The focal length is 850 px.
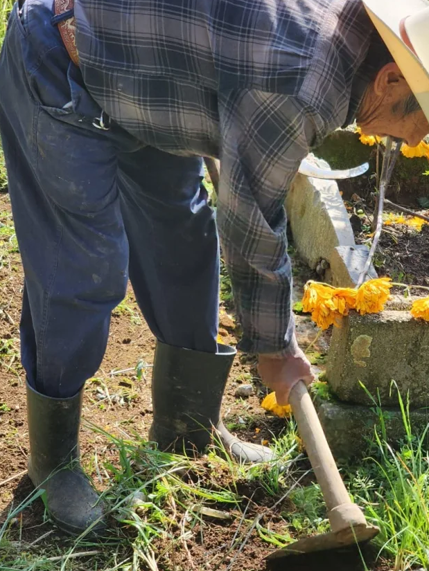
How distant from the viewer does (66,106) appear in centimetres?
210

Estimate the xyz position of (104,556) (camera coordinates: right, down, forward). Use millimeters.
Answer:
(-311, 769, 2447)

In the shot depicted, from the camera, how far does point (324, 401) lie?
110 inches

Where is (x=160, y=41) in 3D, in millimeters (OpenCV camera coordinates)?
(-127, -575, 1988)

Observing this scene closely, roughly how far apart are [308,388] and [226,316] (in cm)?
94

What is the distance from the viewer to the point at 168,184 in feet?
8.01

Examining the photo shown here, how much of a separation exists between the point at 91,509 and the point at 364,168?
4.31ft

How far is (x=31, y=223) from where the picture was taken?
7.56 feet

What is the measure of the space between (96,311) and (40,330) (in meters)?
0.17

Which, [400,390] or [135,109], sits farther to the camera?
[400,390]

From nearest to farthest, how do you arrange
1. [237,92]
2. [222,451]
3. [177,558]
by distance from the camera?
[237,92], [177,558], [222,451]

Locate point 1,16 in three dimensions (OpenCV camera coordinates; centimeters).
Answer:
(-135, -171, 535)

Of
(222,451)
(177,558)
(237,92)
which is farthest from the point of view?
(222,451)

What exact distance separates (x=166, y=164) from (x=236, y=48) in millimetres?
603

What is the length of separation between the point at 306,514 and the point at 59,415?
2.57 ft

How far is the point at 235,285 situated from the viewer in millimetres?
2127

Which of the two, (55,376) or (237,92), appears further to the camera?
(55,376)

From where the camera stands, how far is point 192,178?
2488 mm

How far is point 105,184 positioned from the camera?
222 cm

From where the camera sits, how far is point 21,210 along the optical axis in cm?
232

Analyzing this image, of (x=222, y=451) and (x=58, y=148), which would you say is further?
(x=222, y=451)

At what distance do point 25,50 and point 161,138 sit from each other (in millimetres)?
412

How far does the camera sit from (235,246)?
2.03 m
